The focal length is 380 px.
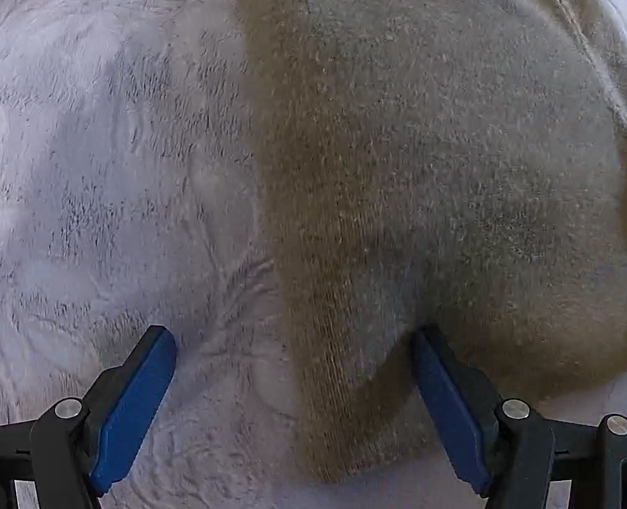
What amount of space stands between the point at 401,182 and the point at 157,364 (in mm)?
87

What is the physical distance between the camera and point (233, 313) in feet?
0.41

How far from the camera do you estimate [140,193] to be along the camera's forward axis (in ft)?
0.39

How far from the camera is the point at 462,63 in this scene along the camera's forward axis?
115 mm

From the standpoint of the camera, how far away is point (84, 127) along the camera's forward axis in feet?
0.38

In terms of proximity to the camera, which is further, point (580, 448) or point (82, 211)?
point (82, 211)

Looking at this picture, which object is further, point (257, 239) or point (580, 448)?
point (257, 239)

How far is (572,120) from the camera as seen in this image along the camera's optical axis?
13.4cm

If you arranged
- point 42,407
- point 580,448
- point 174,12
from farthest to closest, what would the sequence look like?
1. point 174,12
2. point 42,407
3. point 580,448

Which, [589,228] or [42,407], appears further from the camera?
[589,228]

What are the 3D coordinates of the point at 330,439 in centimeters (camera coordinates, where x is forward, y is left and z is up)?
(10.8, -0.6, -5.7)

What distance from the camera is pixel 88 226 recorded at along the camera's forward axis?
0.11 metres

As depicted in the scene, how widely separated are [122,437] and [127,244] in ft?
0.22

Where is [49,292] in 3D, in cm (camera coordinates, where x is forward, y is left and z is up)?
(10.8, 8.9, -1.5)

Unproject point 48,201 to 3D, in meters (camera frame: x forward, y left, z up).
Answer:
(0.110, 0.092, 0.017)

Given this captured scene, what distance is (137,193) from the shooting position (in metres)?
0.12

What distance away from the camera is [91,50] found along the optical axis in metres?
0.12

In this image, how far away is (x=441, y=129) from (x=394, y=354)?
69mm

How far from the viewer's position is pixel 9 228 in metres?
0.10

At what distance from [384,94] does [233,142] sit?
0.181 feet

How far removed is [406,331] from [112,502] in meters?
0.12

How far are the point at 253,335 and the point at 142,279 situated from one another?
0.04 meters

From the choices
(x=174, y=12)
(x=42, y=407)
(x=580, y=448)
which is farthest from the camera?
(x=174, y=12)
